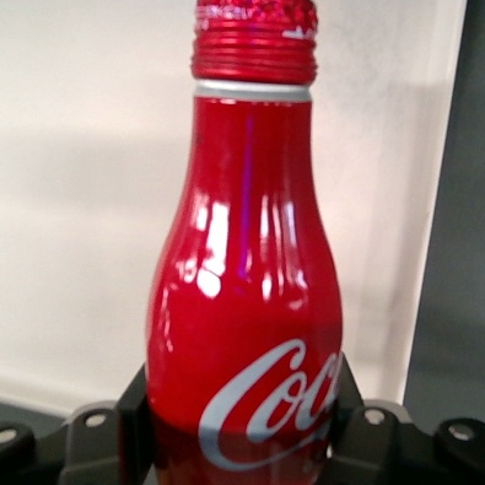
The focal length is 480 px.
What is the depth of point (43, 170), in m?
0.245
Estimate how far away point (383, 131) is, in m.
0.205
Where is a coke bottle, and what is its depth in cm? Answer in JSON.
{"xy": [247, 274], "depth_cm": 10.4}
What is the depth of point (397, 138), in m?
0.204
